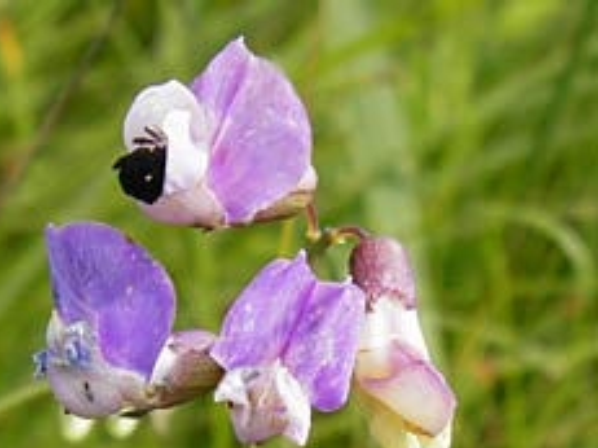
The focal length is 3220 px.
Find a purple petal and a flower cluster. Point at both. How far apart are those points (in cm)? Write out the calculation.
Purple petal: at (252, 130), depth ≈ 30.4 cm
Flower cluster: at (257, 335), depth ≈ 30.1 cm
Difference in the image plane ≈ 2.0 cm
Depth difference = 30.4 − 30.1 = 0.3 cm
Distance = √(difference in the image plane² + depth difference²) = √(2.0² + 0.3²) = 2.0 cm
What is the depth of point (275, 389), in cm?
30.0
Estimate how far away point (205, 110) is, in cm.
30.7
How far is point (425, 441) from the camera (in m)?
0.319
